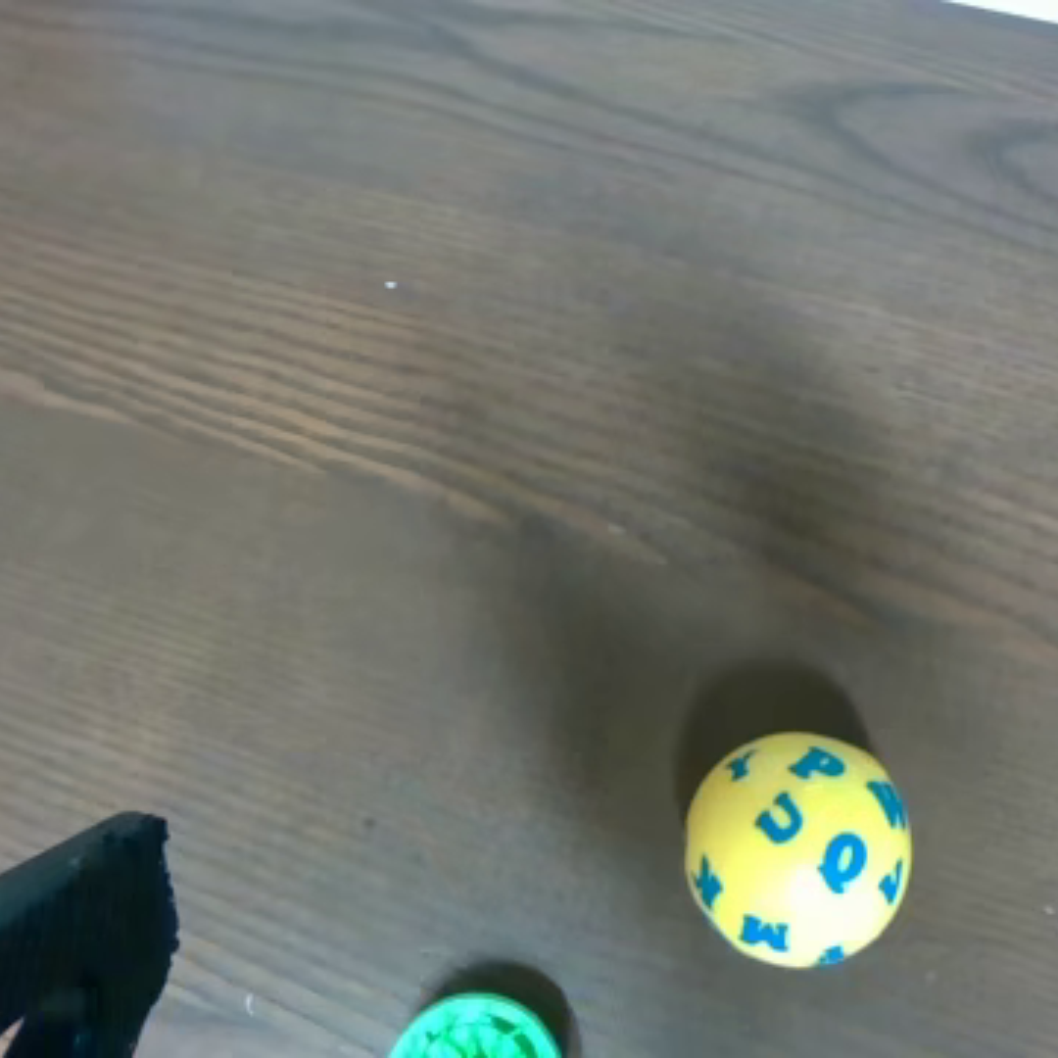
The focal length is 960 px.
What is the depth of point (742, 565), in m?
0.356
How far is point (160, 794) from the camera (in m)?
0.318
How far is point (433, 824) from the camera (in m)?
0.315
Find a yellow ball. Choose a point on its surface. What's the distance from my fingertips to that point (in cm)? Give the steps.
Where the fingertips would meet: pixel (605, 869), depth ≈ 9.5 cm
Yellow ball: pixel (794, 818), depth ≈ 25.4 cm
Ahead = object depth − fingertip depth = 25.4 − 9.5 = 15.9 cm
Right of the fingertips ≈ 4.9 cm
Down from the fingertips ≈ 4.3 cm
Distance = √(ahead² + right² + down²) = √(15.9² + 4.9² + 4.3²) = 17.2 cm
